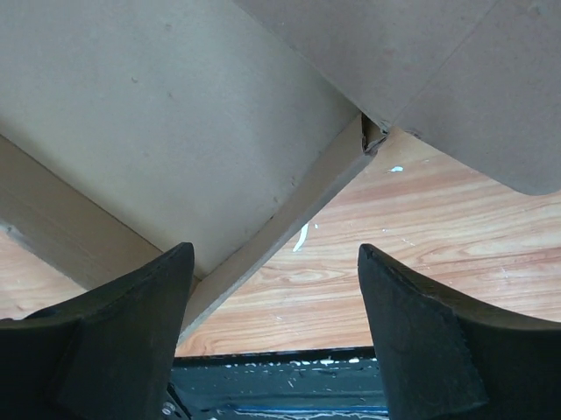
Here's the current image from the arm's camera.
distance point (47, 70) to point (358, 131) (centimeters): 20
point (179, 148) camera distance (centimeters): 21
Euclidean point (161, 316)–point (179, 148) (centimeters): 13
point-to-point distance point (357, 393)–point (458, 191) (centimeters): 20
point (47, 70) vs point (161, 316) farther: point (47, 70)
